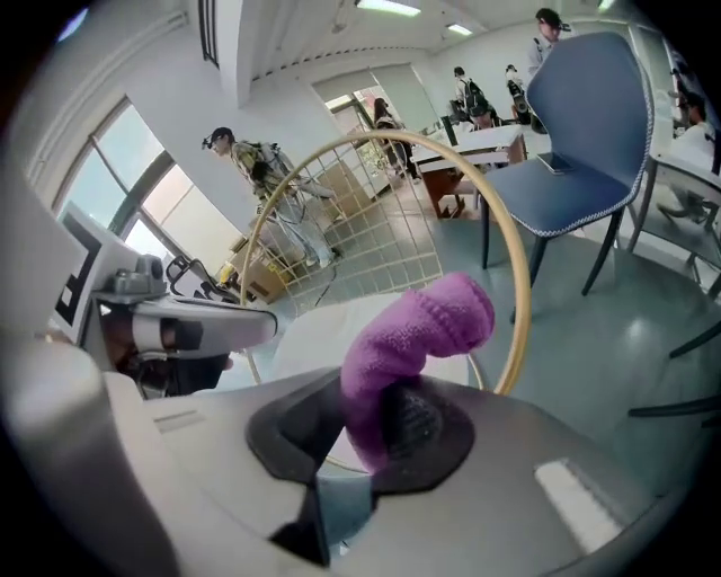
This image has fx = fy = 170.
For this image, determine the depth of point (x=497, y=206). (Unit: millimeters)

Approx. 117 millimeters.

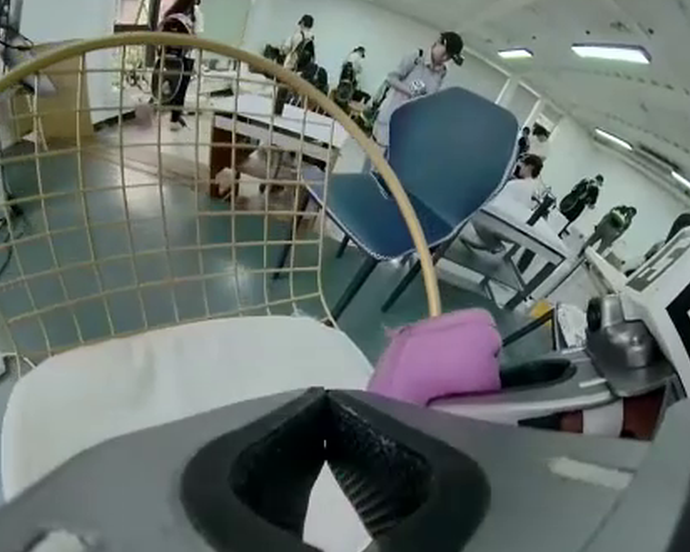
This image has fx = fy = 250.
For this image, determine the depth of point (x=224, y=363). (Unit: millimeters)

Approx. 257 millimeters.

